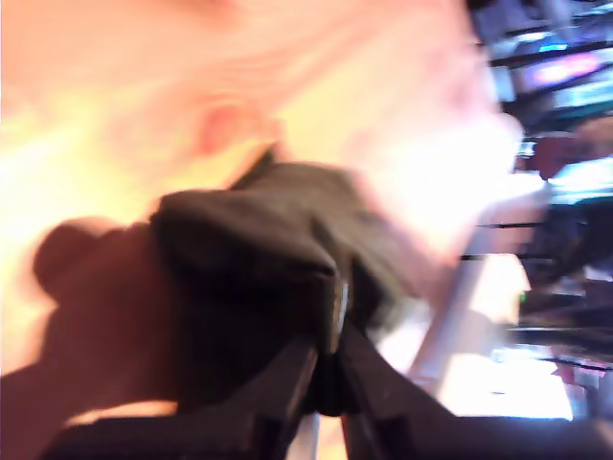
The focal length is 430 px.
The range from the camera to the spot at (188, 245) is 18 centimeters.
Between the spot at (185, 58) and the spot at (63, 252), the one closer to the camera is the spot at (63, 252).
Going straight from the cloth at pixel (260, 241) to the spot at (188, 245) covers 4 centimeters.
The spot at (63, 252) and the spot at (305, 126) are 16 centimeters apart.
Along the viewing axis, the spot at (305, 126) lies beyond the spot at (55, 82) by 11 centimeters.
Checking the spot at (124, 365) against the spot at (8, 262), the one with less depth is the spot at (8, 262).
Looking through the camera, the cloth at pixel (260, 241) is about 15 centimeters away.
